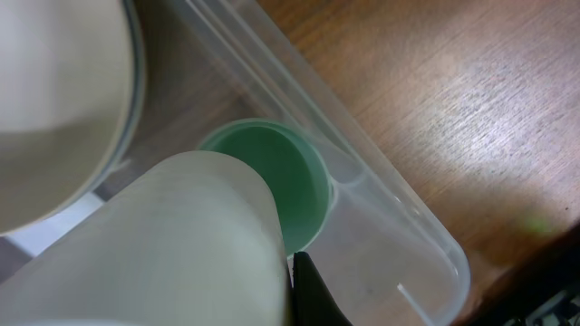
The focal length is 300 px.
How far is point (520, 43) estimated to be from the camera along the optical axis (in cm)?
24.8

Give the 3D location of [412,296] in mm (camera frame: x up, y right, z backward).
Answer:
(-131, 120, -288)

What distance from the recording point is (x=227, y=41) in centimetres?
22.1

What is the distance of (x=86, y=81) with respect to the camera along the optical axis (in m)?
0.199

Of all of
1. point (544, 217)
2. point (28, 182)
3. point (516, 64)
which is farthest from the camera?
point (544, 217)

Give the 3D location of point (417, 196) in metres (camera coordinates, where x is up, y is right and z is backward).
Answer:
(-0.030, 0.115, -0.266)

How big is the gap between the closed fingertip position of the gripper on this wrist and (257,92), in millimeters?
165

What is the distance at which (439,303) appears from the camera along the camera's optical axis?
29.4cm

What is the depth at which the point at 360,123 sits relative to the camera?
0.246 m

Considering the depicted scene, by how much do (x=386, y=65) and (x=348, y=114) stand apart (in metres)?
0.050

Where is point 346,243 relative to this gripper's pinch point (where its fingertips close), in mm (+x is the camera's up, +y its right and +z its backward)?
(-38, 52, -172)

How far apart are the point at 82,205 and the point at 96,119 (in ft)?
0.263

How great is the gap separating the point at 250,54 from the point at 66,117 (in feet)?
0.451

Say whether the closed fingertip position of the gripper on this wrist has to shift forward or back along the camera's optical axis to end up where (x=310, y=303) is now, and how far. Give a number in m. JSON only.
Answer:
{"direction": "back", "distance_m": 0.033}

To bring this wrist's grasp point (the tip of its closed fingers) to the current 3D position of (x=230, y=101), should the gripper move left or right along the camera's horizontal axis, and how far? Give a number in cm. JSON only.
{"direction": "left", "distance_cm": 4.6}

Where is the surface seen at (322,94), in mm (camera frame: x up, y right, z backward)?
(56, 25, -237)

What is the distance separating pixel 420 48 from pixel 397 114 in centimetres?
5.6

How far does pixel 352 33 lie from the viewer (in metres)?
0.230

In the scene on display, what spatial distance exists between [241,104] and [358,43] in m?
0.104

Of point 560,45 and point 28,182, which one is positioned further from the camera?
point 560,45

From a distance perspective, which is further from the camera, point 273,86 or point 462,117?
point 462,117

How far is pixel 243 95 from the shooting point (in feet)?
0.755

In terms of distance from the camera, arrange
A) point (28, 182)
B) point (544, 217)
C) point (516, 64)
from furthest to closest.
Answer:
point (544, 217)
point (516, 64)
point (28, 182)

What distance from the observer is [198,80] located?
0.734 feet

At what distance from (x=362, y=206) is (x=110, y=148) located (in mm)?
198

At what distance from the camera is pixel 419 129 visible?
25.3 centimetres

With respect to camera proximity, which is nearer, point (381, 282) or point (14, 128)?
point (14, 128)
